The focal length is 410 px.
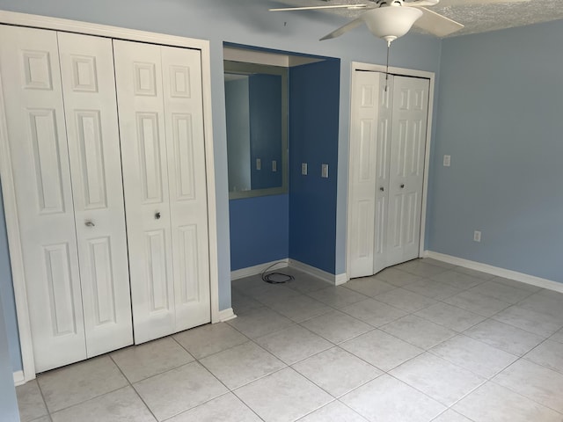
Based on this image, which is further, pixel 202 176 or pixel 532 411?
pixel 202 176

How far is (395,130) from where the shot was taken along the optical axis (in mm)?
4109

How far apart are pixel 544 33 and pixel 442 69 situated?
0.98 meters

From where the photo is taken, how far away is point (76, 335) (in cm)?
255

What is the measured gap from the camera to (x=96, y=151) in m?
2.47

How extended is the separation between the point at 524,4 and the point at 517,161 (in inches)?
55.8

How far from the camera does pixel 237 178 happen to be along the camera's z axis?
3.96 m

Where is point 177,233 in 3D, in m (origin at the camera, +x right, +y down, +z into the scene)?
(-0.73, 0.16, 2.86)

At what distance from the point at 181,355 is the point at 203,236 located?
32.4 inches

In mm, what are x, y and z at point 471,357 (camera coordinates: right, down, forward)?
(1245, 962, 2682)

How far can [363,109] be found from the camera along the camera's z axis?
12.4ft

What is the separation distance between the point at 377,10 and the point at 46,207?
2.07 meters

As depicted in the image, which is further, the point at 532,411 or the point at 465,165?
the point at 465,165

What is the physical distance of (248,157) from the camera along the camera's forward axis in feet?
13.2

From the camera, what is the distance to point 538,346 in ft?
9.18

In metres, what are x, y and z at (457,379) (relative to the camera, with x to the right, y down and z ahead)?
(1.06, 1.01, 2.44)

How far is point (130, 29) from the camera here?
247 cm

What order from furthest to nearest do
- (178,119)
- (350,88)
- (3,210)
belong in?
1. (350,88)
2. (178,119)
3. (3,210)

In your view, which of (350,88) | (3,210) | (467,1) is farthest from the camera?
(350,88)

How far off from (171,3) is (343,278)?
273 cm

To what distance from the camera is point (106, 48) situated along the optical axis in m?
2.42

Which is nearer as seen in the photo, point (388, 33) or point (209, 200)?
point (388, 33)

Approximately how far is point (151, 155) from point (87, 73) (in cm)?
60
